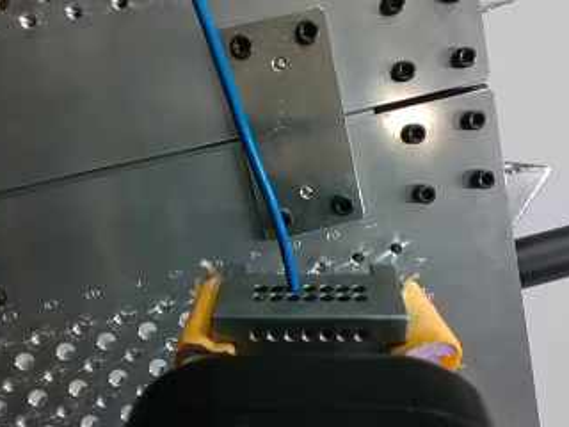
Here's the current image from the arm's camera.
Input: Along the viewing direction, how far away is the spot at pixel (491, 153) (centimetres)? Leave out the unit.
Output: 26.4
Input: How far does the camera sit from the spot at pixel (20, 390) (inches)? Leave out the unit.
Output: 10.4
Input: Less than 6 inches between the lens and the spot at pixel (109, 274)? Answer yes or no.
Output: No.
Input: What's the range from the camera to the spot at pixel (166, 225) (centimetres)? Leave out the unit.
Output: 25.7
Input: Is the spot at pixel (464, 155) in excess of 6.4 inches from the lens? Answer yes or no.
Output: Yes.
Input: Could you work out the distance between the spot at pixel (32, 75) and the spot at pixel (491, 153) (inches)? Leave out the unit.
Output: 8.5
